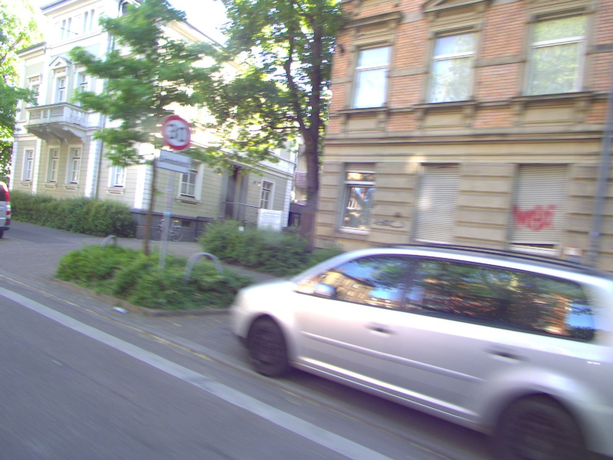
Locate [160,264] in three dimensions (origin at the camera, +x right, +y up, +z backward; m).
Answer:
(-2.96, -0.68, -7.76)

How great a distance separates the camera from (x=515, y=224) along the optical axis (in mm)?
9182

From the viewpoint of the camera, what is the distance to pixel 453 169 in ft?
33.0

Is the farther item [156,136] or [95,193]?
[95,193]

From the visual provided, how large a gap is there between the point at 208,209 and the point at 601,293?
1904 centimetres

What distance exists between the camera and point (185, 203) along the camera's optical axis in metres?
19.0

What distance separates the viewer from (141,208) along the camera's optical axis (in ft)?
55.8

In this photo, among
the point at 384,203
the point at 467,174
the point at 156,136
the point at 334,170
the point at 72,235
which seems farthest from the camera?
the point at 72,235

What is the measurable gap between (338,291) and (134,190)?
1594 centimetres

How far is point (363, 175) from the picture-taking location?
11981 mm

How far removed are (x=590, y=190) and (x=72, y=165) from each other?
879 inches

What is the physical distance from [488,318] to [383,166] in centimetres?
826

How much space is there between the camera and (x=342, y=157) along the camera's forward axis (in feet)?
38.2

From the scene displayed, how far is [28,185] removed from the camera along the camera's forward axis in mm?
23223

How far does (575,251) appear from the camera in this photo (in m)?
8.25

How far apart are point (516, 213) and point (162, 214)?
14.7 m

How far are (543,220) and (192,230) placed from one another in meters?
15.6

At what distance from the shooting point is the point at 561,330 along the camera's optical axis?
2958 mm

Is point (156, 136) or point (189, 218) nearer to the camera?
point (156, 136)

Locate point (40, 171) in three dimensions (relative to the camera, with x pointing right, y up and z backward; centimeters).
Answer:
(-1500, 314, -2191)

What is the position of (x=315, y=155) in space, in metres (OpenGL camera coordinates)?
(0.35, 2.69, -14.35)

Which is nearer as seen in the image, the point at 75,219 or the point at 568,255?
the point at 568,255

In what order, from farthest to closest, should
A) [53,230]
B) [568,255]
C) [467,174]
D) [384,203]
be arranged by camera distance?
[53,230], [384,203], [467,174], [568,255]
